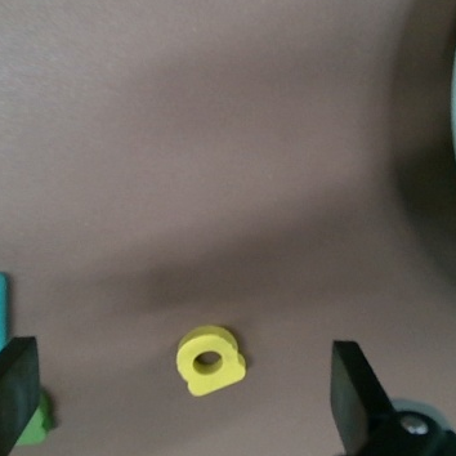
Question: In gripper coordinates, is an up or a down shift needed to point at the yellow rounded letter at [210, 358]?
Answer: Down

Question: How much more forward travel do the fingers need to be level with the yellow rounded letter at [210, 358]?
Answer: Approximately 0.037 meters

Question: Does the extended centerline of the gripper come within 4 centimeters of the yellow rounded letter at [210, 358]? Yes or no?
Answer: Yes

